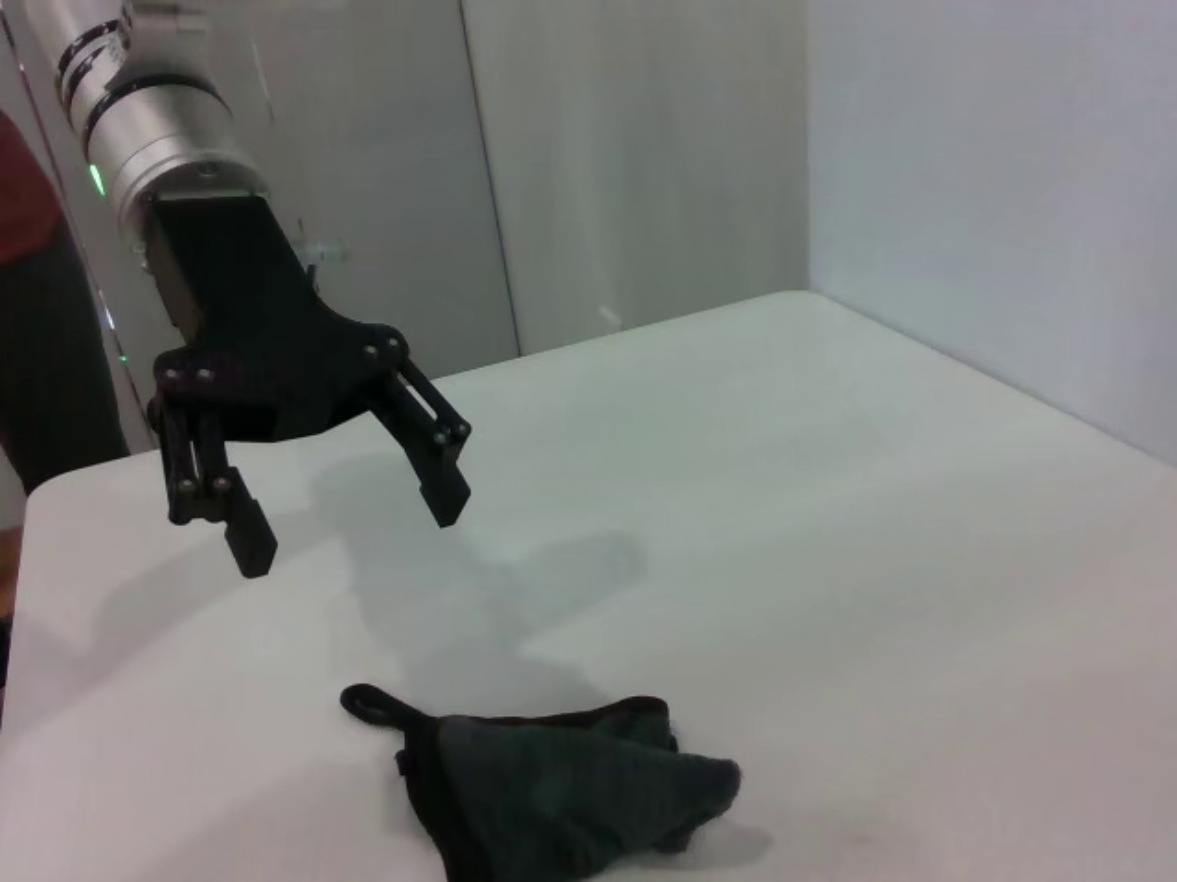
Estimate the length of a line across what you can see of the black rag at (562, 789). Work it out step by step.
True span: about 12.8 cm
Edge pixels: (407, 782), (734, 797)
Span in the image = sqrt((734 - 407)^2 + (797 - 782)^2) = 327 px
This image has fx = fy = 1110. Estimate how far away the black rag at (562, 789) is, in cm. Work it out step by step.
Depth = focal length * true span / span in the image = 1110 * 12.8 / 327 = 43.4 cm
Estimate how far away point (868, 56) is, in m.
0.739
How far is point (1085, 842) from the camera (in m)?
0.391
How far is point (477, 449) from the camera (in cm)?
68.9
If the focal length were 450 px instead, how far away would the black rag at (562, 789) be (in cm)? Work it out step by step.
Depth = focal length * true span / span in the image = 450 * 12.8 / 327 = 17.6 cm
